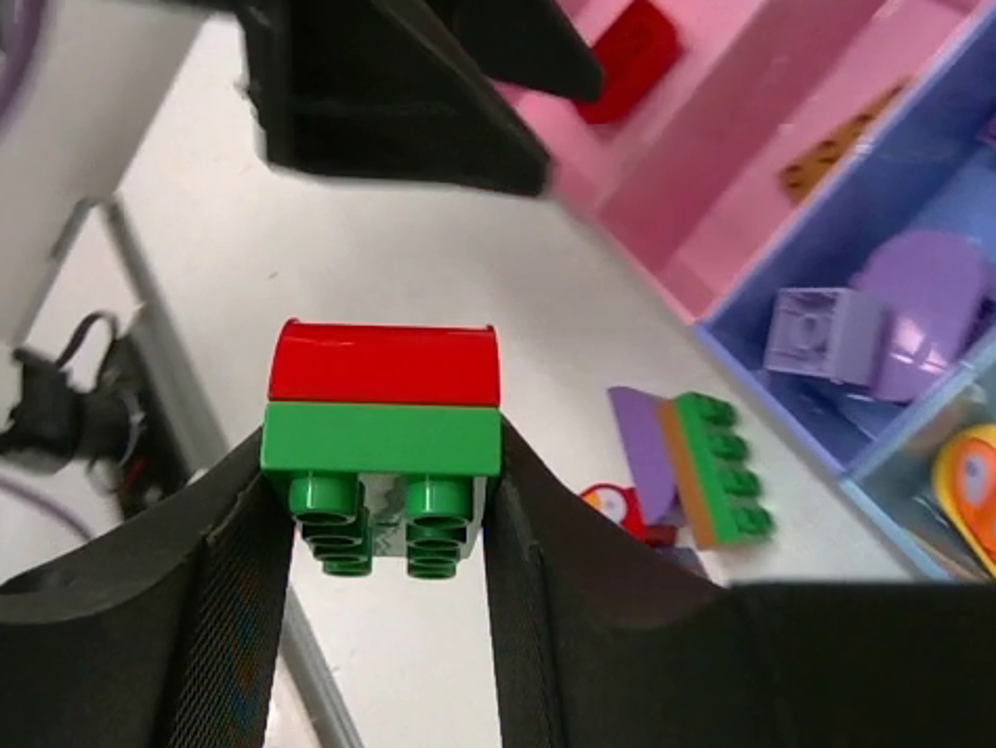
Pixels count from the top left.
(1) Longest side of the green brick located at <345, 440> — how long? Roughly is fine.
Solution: Roughly 32 mm
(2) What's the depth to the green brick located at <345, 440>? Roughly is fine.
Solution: Roughly 110 mm
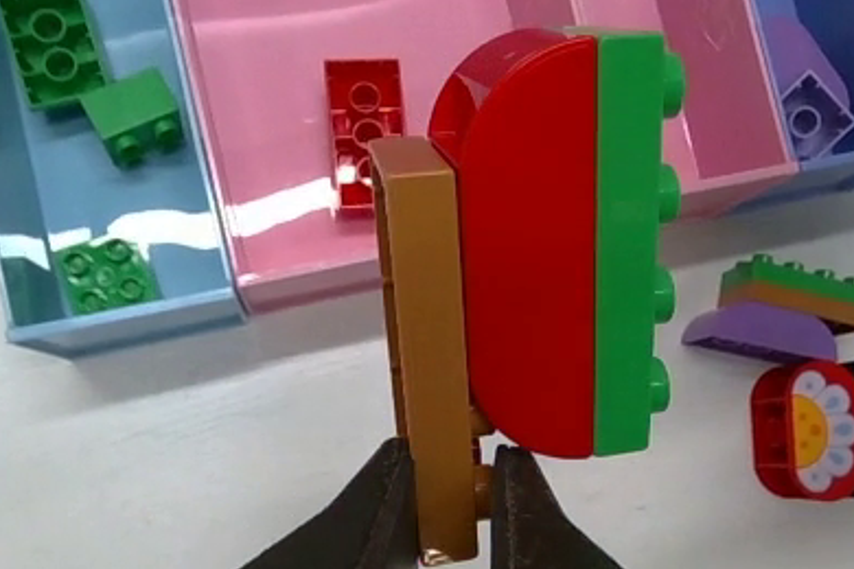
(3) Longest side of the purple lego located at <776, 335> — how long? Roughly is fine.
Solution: Roughly 64 mm
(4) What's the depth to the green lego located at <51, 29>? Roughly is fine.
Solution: Roughly 344 mm
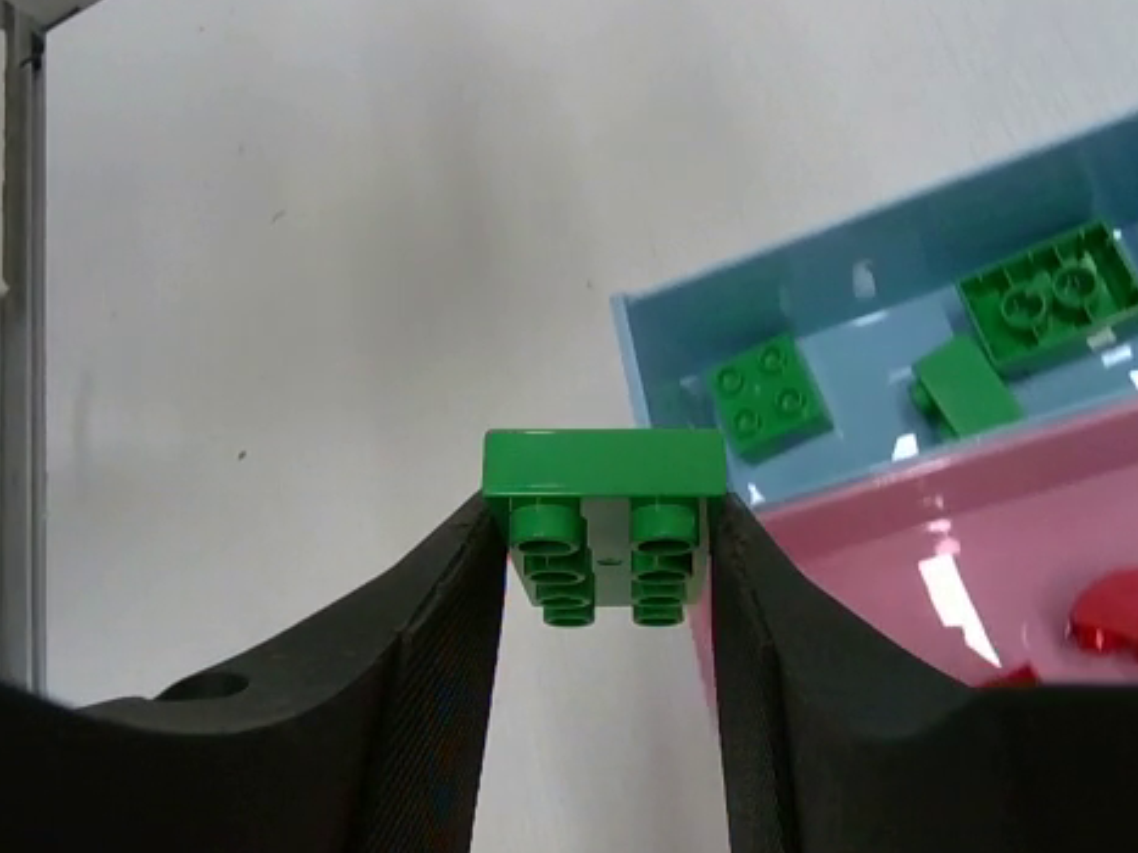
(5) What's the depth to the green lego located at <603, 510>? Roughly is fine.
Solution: Roughly 127 mm
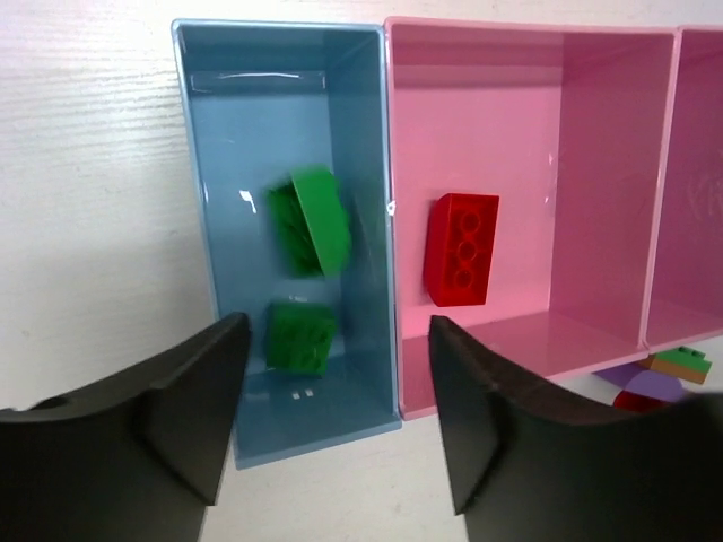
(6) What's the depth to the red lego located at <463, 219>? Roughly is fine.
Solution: Roughly 244 mm
